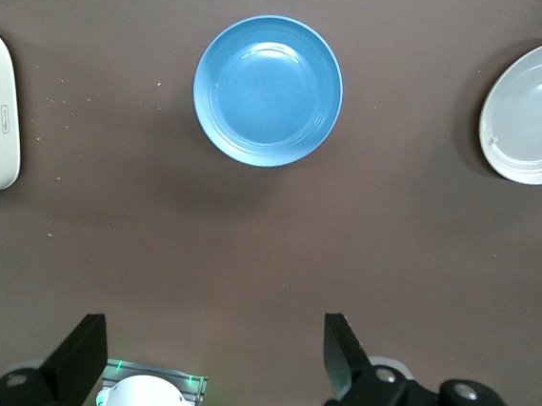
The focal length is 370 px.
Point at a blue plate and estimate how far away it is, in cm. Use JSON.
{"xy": [268, 89], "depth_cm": 50.8}
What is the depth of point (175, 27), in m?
0.488
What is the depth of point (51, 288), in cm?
62.9
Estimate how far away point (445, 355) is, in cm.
67.1
